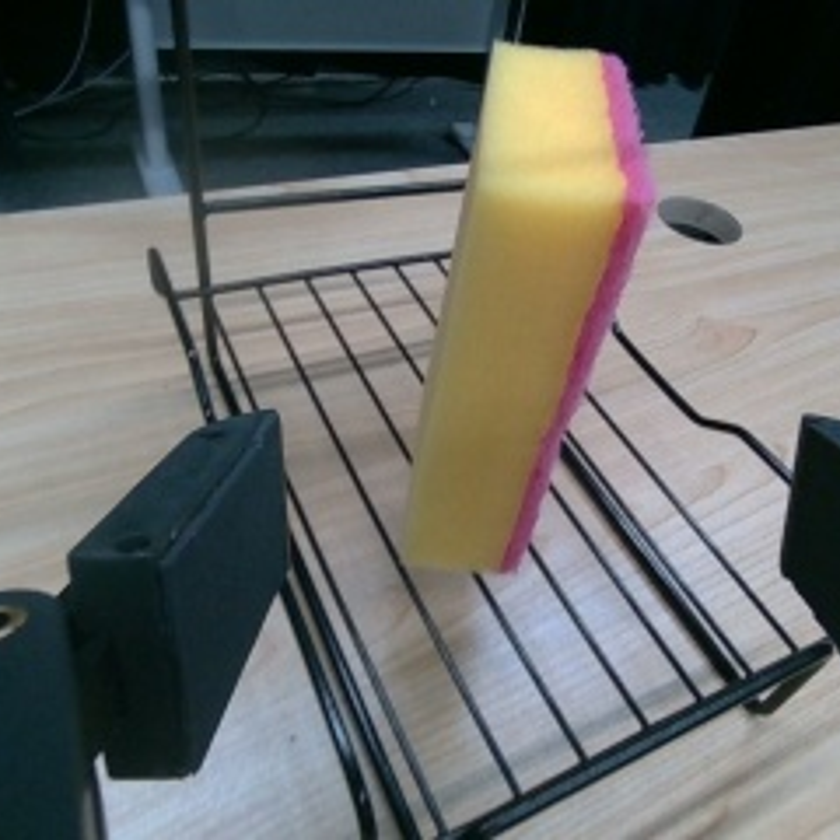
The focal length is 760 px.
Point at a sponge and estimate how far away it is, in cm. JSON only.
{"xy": [558, 201], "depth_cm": 12.5}
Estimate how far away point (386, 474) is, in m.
0.262
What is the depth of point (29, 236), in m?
0.319
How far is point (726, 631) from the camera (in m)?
0.238
